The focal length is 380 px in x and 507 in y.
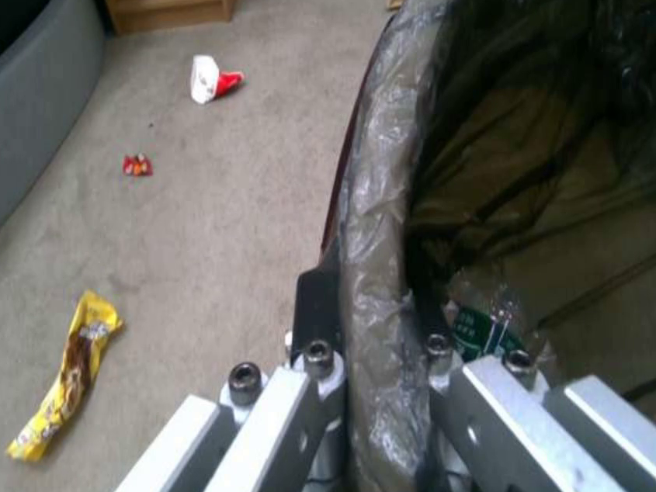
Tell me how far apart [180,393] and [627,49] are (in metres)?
0.583

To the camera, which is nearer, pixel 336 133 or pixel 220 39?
pixel 336 133

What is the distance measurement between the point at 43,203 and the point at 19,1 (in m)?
0.355

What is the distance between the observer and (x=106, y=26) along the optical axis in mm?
1285

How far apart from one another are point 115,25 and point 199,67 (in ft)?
1.645

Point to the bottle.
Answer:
(487,330)

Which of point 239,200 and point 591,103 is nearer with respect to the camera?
point 591,103

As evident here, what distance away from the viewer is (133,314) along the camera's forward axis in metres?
0.654

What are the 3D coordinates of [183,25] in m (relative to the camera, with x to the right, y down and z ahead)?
(-0.495, -0.566, 1.283)

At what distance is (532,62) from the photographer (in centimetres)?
17.1

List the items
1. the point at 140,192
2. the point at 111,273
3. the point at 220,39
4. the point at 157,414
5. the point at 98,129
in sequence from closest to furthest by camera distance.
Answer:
the point at 157,414
the point at 111,273
the point at 140,192
the point at 98,129
the point at 220,39

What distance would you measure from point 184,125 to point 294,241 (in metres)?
0.444

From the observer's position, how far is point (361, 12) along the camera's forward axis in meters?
1.238

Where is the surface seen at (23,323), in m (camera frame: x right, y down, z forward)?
(-0.533, 0.102, 0.648)

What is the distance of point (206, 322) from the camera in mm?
636

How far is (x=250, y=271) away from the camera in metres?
0.690

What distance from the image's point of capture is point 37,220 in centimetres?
80.2

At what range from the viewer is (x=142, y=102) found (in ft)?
3.391
